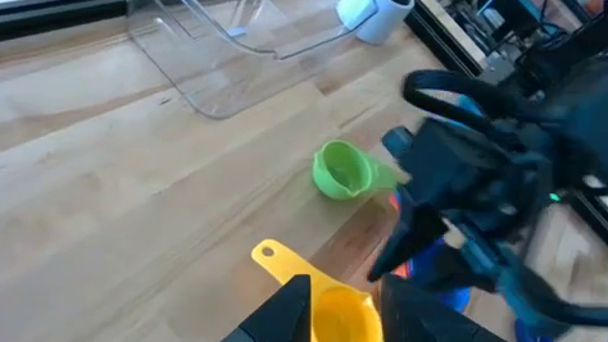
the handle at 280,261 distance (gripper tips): 247 millimeters
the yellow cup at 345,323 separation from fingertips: 272 millimeters
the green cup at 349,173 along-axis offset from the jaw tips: 368 millimeters
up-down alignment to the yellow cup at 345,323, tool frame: 156 millimeters down
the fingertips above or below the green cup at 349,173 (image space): below
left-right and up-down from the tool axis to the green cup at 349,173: 30 millimeters right and 54 millimeters down
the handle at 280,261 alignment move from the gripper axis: 39 millimeters left and 96 millimeters down
